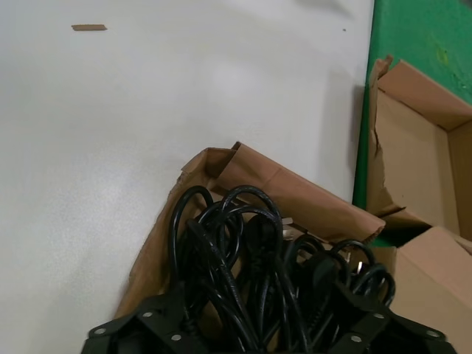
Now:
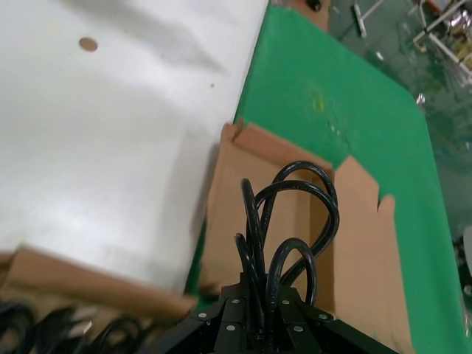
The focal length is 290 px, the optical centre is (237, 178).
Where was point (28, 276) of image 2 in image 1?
[238, 178]
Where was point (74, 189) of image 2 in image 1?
[246, 113]
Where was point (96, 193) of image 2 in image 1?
[264, 118]
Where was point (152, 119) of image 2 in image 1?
[299, 56]
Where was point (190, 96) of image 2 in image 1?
[328, 38]
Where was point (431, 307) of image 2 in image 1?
out of view
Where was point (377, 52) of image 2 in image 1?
hidden
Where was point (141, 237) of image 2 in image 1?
[307, 164]
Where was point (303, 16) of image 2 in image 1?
out of view
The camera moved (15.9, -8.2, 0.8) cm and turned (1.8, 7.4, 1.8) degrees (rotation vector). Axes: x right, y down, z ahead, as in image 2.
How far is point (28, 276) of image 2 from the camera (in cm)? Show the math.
In image 1: (238, 178)
Lens distortion: small
Without the rotation = (238, 178) rotated by (-1.8, -7.4, -1.8) degrees = (200, 188)
Disparity in x = 200 - 28 = 172 px
Pixels from centre = 200 - 237 = -37 px
Depth = (focal length * move right - pixels from centre * move ahead) / disparity = (290 * 15.9 - (-37) * 0.8) / 172 = (4611 - (-29.6)) / 172 = 4640.6 / 172 = 27.0 cm
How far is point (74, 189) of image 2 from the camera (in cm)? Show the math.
In image 1: (246, 113)
Lens distortion: small
Without the rotation = (246, 113) rotated by (-1.8, -7.4, -1.8) degrees = (207, 123)
Disparity in x = 207 - 74 = 133 px
Pixels from centre = 207 - 237 = -30 px
Depth = (focal length * move right - pixels from centre * move ahead) / disparity = (290 * 15.9 - (-30) * 0.8) / 133 = (4611 - (-24)) / 133 = 4635 / 133 = 34.8 cm
